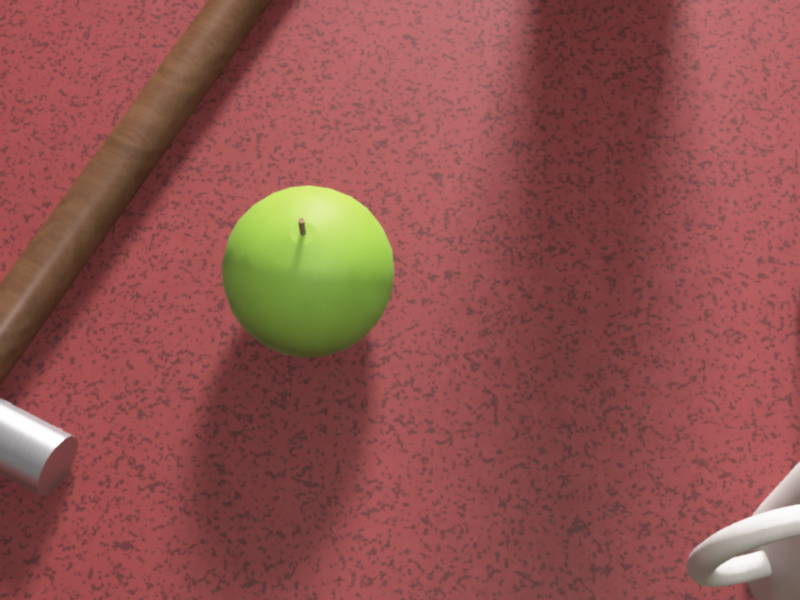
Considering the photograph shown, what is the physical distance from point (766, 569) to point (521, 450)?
108 millimetres

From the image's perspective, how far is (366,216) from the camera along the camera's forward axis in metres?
0.500

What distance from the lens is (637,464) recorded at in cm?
51.0

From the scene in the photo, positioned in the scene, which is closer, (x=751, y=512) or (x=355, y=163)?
(x=751, y=512)

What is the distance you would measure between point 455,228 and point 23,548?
0.757 feet

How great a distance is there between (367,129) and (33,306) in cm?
17.5

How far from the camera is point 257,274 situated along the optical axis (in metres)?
0.483

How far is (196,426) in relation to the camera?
518 millimetres

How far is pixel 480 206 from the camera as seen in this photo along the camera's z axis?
0.565 meters

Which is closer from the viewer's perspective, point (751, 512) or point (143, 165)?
point (751, 512)

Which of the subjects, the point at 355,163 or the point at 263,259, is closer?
the point at 263,259

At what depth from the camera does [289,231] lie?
484mm

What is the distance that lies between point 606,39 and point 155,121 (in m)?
0.224

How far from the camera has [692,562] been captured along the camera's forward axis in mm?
430

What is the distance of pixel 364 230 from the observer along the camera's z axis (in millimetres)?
493

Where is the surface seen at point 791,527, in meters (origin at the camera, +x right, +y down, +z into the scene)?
(0.128, 0.075, 0.402)

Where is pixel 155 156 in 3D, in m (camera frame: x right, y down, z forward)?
(-0.111, -0.065, 0.559)

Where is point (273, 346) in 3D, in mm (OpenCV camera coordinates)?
(-52, 19, 501)

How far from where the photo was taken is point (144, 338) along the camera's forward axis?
536 mm

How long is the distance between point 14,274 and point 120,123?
0.086 m

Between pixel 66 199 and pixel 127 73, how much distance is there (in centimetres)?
9.0
